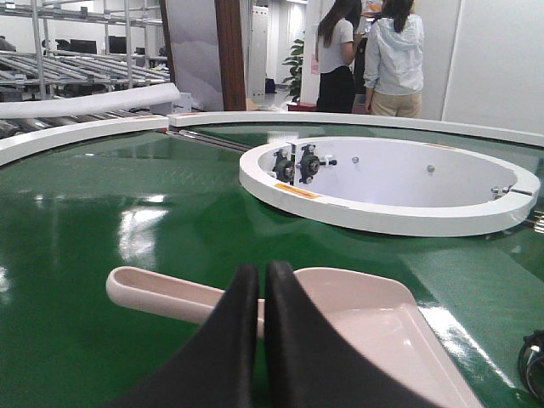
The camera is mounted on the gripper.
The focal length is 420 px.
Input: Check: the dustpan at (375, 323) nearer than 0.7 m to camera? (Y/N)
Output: Y
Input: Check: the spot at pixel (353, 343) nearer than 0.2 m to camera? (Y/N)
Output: N
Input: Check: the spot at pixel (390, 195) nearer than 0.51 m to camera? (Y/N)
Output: N
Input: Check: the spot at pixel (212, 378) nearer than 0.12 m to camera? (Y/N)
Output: Y
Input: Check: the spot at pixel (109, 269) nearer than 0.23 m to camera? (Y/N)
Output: N
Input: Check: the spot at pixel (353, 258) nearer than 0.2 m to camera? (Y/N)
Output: N
